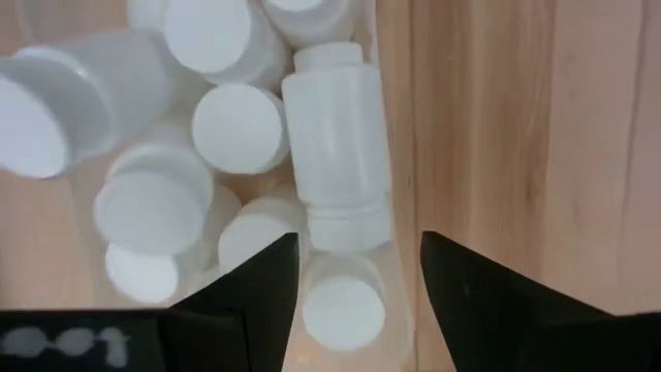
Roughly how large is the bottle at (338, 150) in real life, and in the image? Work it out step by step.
Real size: about 9.0 cm
Endpoints: (326, 43), (351, 251)
Apparent size = sqrt((351 - 326)^2 + (251 - 43)^2) = 209 px
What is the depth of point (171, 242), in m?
0.129
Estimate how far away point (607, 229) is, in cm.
19.6
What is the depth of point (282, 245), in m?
0.093
